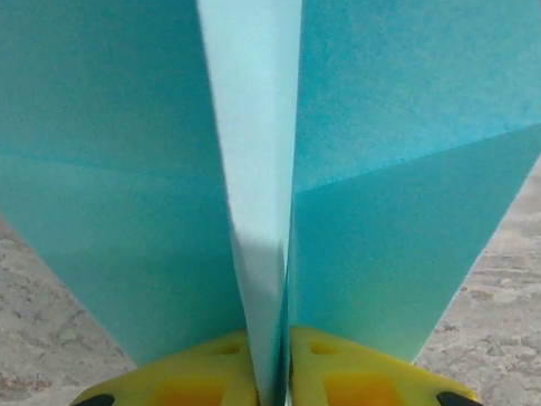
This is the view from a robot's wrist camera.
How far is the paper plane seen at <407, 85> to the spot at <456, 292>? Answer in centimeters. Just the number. 5.2
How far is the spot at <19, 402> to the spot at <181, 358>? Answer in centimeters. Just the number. 6.0
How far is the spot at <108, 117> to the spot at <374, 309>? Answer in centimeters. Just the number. 6.7
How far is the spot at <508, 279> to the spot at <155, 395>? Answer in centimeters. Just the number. 8.4
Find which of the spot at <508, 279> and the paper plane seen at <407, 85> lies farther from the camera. spot at <508, 279>
